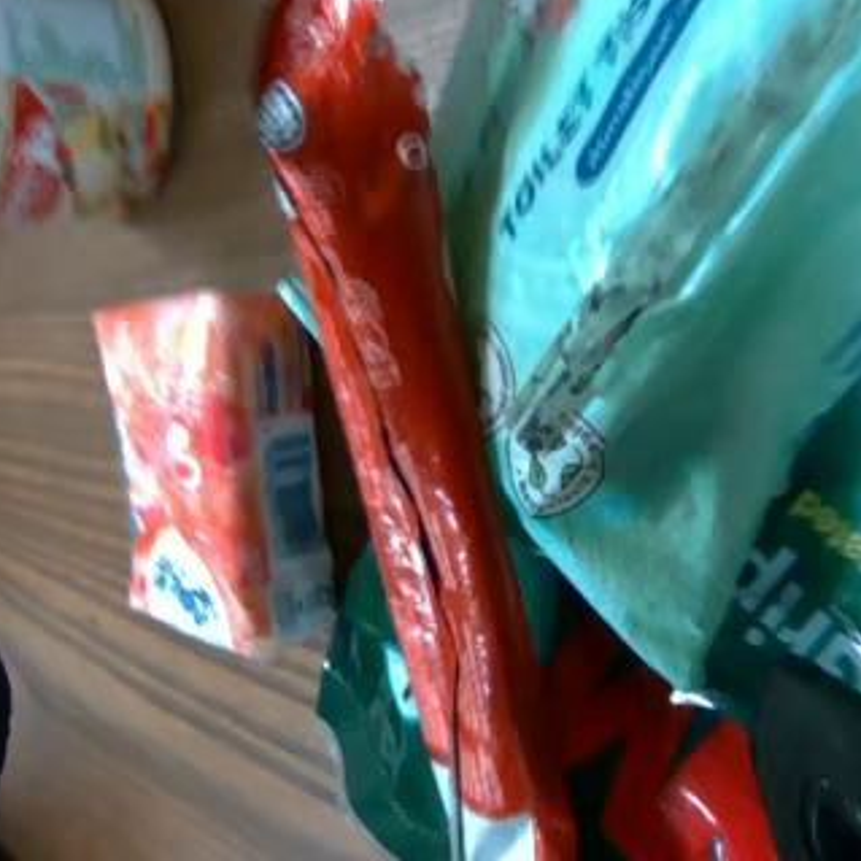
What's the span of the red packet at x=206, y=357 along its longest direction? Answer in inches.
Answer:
Roughly 2.8 inches at its longest.
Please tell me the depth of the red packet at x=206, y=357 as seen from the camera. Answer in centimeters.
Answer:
Depth: 17.3 centimeters.
